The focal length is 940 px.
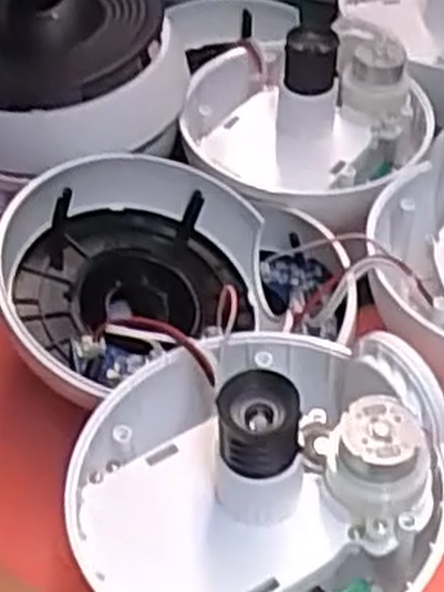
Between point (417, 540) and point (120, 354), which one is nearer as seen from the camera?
point (417, 540)

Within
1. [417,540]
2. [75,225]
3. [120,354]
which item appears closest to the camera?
[417,540]

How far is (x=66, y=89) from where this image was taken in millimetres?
397

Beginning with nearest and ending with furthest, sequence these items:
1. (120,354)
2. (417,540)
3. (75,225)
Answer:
(417,540) → (120,354) → (75,225)

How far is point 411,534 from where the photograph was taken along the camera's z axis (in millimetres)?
282

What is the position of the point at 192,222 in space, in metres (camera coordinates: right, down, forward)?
(-0.013, -0.033, 0.421)

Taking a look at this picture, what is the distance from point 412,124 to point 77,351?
20.3cm

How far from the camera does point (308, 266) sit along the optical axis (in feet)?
1.346

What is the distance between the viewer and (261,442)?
0.870 feet

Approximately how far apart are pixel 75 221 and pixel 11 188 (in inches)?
1.25

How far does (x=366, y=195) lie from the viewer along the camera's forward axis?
15.91 inches

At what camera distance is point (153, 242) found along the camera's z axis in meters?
0.420

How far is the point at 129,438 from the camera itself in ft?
1.005

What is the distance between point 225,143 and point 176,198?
0.049 meters

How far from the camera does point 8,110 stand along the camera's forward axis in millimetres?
402

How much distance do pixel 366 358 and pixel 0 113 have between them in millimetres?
195

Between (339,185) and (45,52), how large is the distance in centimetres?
13.7

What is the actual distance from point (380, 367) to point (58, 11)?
0.722ft

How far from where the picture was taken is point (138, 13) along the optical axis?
427 millimetres

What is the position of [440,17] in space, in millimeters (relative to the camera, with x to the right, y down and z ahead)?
(117, -149, 507)

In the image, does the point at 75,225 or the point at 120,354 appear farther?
the point at 75,225

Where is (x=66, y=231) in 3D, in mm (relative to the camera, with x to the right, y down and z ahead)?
(-66, -27, 407)
